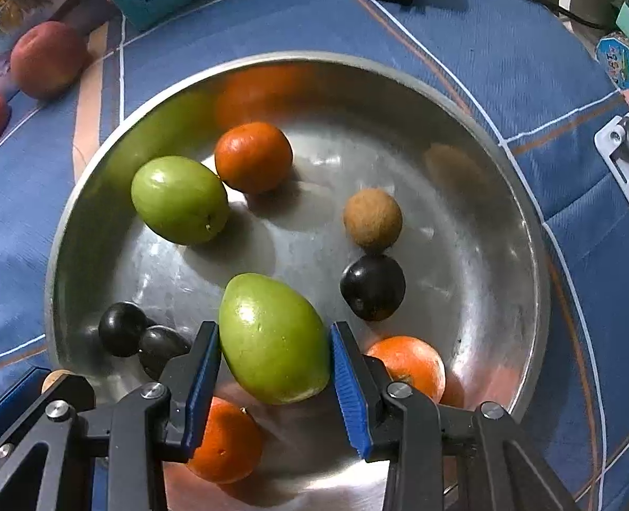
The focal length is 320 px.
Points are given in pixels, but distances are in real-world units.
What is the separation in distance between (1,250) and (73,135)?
0.369 feet

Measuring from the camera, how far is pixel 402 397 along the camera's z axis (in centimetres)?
7.9

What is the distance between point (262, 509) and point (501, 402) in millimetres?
109

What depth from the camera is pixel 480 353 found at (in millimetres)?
121

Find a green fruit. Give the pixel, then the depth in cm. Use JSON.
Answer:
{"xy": [273, 338], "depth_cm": 10.0}

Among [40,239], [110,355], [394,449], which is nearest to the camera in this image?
[394,449]

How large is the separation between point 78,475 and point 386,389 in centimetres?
8.3

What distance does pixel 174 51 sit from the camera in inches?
7.20

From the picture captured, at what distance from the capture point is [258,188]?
137mm

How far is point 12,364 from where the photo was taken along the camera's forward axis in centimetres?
14.6

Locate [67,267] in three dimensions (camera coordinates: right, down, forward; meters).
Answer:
(-0.124, 0.007, 0.129)

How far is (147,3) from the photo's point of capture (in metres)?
0.178

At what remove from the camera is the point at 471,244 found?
133 millimetres

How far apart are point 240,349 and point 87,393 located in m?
0.067

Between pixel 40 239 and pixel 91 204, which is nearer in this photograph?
pixel 91 204

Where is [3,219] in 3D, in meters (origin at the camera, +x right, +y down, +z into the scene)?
(-0.253, -0.029, 0.170)

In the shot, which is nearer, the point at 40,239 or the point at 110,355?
the point at 110,355

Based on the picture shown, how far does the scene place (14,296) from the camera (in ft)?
0.506
